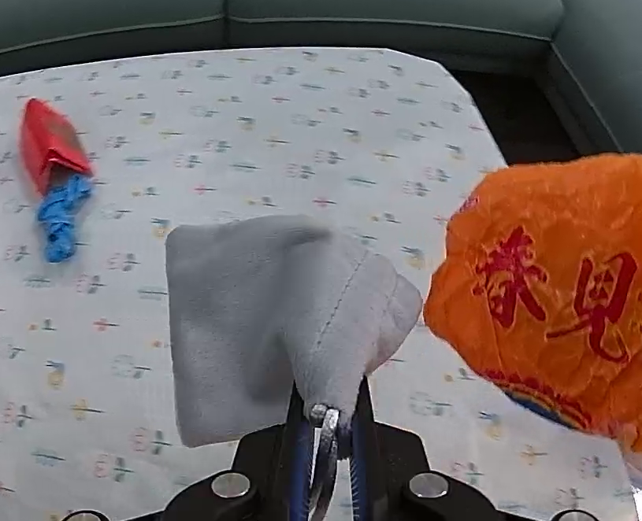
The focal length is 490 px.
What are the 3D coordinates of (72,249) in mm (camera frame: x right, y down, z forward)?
(-186, -8, 329)

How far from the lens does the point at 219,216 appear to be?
1.206ft

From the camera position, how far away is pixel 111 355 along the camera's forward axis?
29.5cm

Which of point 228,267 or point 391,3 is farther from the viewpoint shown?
point 391,3

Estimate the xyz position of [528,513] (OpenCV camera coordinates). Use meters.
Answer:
(0.131, 0.161, 0.258)

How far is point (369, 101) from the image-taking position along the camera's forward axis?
464mm

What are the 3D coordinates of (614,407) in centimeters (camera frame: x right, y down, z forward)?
(8.8, 4.4, 12.3)

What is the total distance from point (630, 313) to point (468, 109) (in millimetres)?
400

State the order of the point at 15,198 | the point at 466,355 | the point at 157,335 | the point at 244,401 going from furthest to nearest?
the point at 15,198 → the point at 157,335 → the point at 466,355 → the point at 244,401

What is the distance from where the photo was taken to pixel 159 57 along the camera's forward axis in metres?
0.484

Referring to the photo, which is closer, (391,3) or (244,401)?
(244,401)

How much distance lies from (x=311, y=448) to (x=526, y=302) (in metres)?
0.089

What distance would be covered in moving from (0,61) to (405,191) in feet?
2.703

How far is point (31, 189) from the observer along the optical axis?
36.8 centimetres

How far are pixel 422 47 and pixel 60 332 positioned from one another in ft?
2.774

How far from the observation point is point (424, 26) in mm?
842

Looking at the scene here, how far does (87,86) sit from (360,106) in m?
0.289

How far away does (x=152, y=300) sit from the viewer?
0.322 meters

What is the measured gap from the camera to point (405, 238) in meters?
0.371

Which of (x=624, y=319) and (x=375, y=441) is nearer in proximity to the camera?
(x=375, y=441)

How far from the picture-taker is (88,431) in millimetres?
264

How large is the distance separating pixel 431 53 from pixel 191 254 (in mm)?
911

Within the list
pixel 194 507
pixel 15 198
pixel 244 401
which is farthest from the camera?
pixel 15 198
